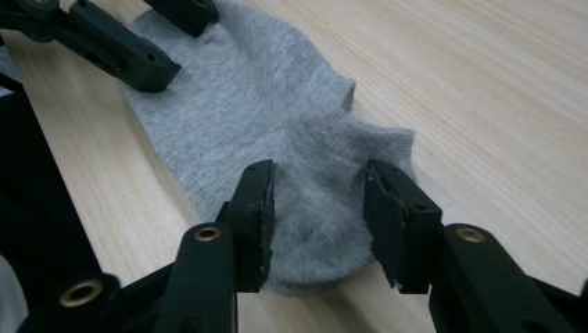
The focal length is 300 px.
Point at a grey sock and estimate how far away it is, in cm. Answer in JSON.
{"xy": [251, 106], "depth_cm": 12.1}
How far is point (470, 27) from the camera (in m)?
0.16
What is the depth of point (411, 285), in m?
0.07
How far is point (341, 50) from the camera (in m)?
0.16
